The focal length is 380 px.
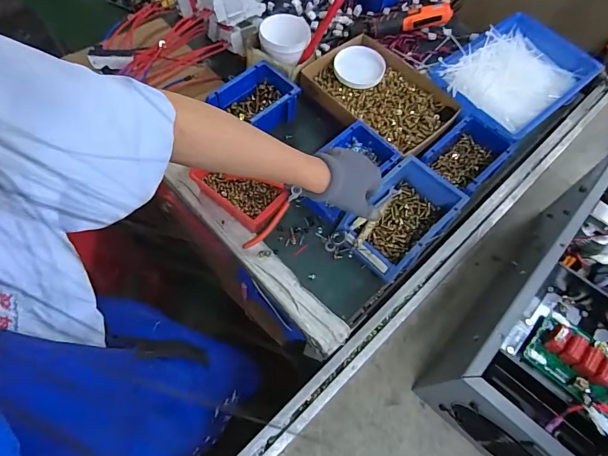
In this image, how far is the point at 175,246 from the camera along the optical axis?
1006mm

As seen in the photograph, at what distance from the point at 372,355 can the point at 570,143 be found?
1.992 ft

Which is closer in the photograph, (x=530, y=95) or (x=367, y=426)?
(x=367, y=426)

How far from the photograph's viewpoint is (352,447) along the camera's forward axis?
54.4 centimetres

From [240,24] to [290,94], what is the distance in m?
0.20

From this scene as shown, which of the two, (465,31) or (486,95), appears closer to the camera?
(486,95)

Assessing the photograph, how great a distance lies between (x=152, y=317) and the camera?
481mm

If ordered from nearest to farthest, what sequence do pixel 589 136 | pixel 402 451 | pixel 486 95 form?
pixel 402 451
pixel 486 95
pixel 589 136

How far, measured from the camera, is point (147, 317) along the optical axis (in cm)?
47.5

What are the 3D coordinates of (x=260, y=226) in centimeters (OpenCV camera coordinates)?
(-7.1, -0.2, 61.5)

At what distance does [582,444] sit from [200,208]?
23.26 inches

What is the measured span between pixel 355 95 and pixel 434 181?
23.1 cm

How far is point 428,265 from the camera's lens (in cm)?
65.4

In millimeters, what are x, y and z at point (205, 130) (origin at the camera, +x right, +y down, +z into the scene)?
(-108, -107, 416)

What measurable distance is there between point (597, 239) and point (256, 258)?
1.607ft

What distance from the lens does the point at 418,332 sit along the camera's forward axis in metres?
0.61

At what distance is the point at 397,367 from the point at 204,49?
2.264 feet

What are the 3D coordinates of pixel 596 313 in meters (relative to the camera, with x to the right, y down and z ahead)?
(0.358, 0.105, 0.465)

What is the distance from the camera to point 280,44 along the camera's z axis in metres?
0.69

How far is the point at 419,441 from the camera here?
54.7cm

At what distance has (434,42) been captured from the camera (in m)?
0.86

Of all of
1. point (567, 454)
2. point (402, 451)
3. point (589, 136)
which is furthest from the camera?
point (589, 136)
